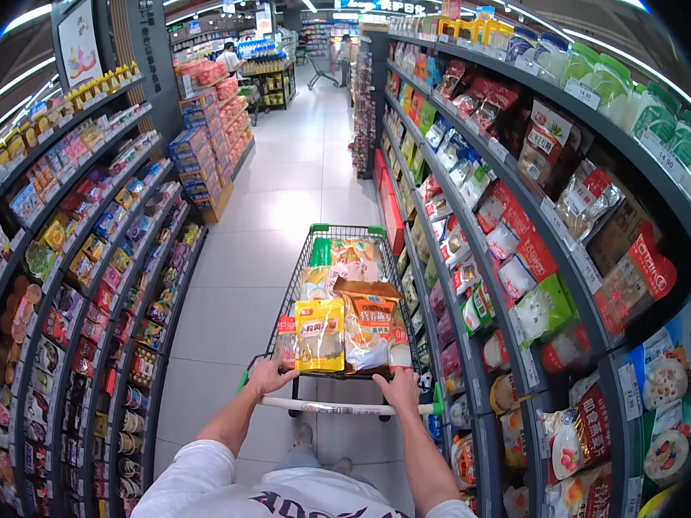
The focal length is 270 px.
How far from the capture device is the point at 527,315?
550mm

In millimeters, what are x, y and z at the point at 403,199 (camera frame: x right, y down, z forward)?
(398, -411, 1775)

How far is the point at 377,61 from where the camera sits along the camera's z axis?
1866mm

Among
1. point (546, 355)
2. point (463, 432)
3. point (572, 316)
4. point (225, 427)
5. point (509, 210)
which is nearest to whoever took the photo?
point (225, 427)

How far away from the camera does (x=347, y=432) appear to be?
129.8 cm

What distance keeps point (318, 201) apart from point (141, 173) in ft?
5.524

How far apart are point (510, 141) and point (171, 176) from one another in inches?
87.64

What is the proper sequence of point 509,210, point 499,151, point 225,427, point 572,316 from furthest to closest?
point 509,210, point 499,151, point 572,316, point 225,427

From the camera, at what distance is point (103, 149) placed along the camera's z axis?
0.882 meters

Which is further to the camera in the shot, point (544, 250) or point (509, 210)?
point (509, 210)

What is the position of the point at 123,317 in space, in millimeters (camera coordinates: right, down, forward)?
(-1274, 322, 1103)

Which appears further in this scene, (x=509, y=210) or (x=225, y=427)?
(x=509, y=210)

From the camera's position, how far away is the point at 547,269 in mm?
523

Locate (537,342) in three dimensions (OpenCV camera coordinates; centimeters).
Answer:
(52.5, 21.8, 55.6)

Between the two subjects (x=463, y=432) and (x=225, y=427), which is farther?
(x=463, y=432)

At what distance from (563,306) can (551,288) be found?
62 mm

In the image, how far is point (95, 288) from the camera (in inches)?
35.86

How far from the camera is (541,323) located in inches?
19.95

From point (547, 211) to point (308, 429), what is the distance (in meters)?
1.478

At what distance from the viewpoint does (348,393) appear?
4.522 ft

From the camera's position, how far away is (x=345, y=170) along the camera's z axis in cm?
293.4

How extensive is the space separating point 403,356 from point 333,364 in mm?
218

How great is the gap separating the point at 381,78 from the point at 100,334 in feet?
9.173
